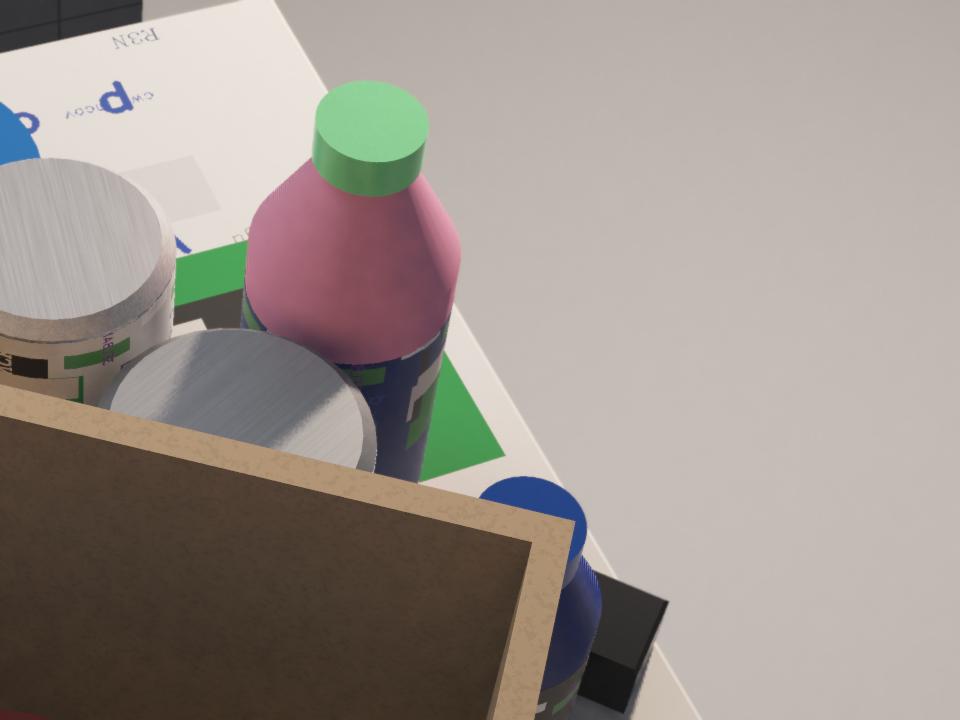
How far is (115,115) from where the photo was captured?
2.706 feet

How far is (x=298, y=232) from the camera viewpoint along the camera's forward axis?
24.71 inches

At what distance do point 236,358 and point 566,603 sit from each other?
0.357 ft

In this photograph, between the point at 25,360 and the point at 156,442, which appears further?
the point at 25,360

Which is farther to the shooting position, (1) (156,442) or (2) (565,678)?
(2) (565,678)

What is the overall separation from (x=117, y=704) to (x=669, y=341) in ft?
3.806

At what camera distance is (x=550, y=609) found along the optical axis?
51.1 cm

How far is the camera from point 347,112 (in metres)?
0.614

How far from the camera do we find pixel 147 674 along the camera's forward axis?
1.953 feet

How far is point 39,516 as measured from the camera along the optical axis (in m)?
0.551

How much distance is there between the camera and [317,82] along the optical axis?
2.785 ft

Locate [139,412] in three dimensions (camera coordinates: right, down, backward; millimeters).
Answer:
(-88, 14, -605)

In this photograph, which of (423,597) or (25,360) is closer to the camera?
(423,597)

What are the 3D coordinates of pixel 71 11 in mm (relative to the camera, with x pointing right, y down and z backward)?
(-184, -157, -1051)

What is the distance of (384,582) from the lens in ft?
1.786

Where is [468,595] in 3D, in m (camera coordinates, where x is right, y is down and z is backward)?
(-0.003, 0.055, -0.542)

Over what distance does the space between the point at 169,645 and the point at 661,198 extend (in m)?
1.286

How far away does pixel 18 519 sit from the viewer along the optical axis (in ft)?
1.818

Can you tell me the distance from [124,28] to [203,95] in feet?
0.143

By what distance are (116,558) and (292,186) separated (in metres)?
0.126

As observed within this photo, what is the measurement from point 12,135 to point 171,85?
0.103 metres
